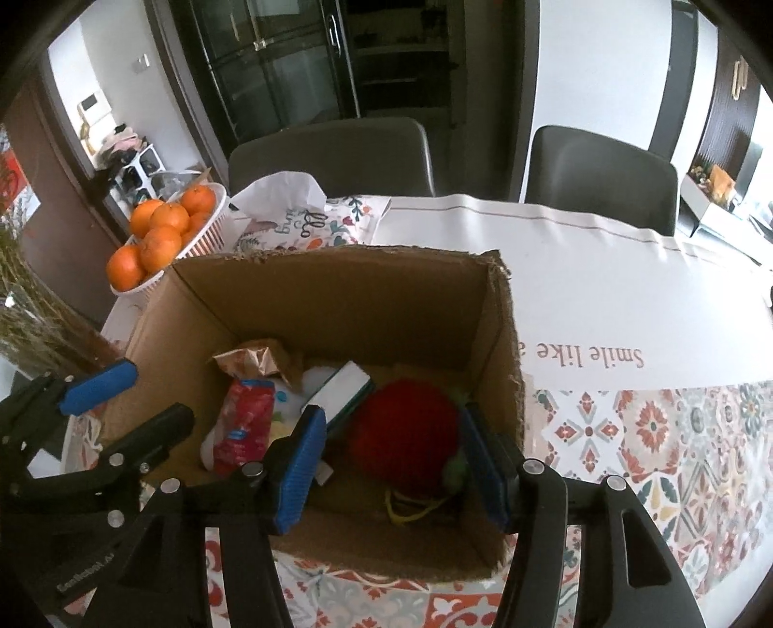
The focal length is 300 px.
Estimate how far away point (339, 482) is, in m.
0.211
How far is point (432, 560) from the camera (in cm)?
9.1
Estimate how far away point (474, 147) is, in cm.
121.6
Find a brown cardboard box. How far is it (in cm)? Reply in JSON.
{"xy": [422, 312], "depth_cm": 19.0}
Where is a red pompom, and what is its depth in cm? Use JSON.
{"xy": [404, 437], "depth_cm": 18.0}
